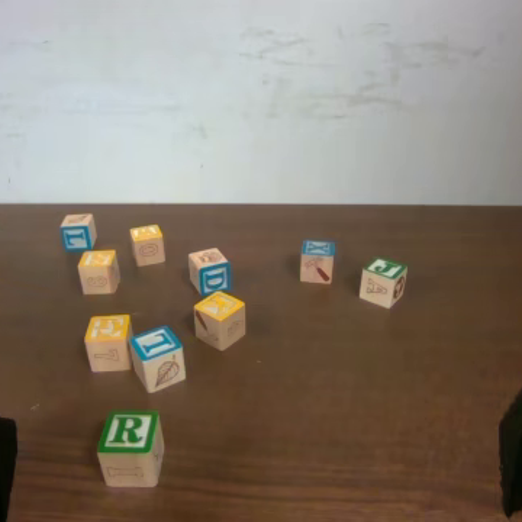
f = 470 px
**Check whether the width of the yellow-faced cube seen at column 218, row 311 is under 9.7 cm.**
yes

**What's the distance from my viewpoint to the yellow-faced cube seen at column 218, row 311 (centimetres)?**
about 37.0 cm

